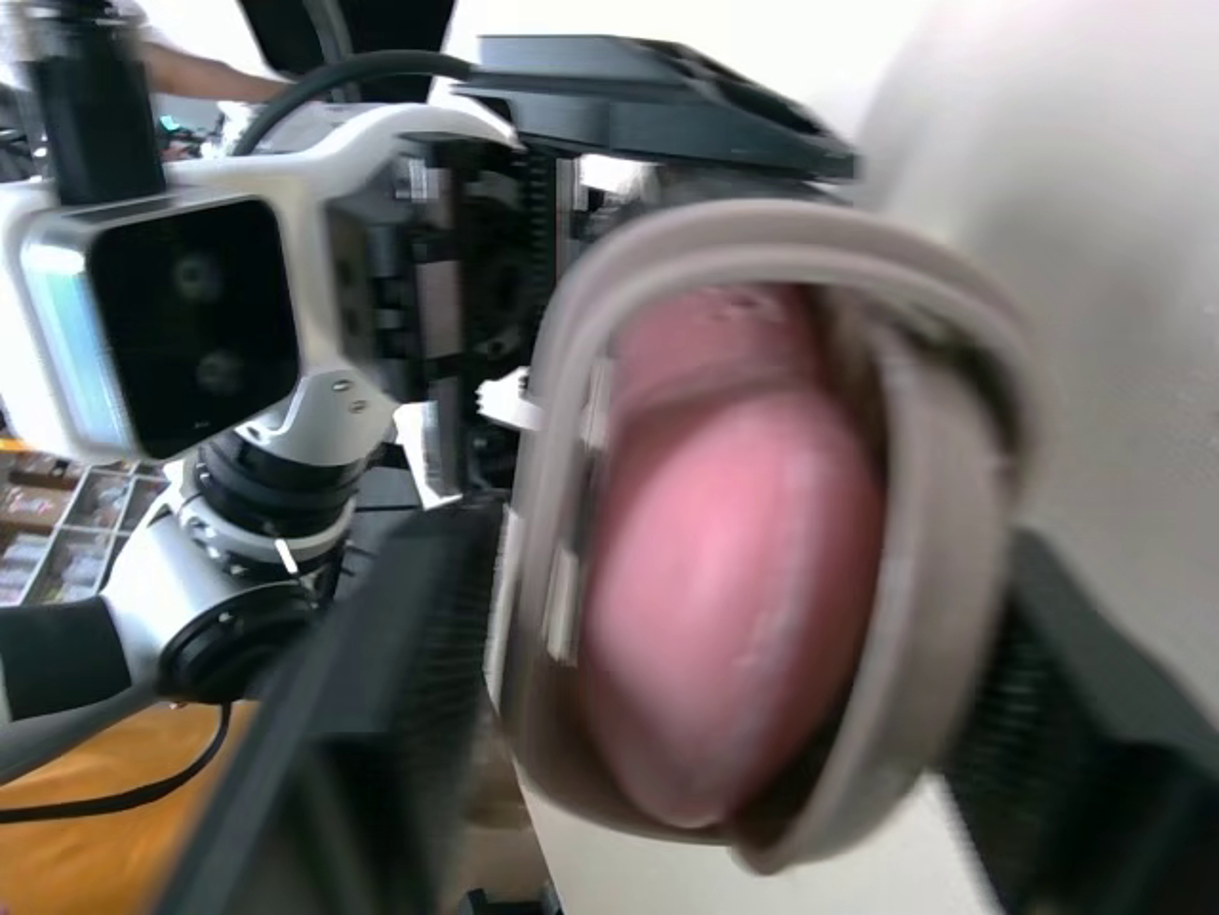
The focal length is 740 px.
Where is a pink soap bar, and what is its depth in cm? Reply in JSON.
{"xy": [734, 574], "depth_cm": 5.9}
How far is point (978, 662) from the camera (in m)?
0.06
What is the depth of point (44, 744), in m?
0.30
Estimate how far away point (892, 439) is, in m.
0.06
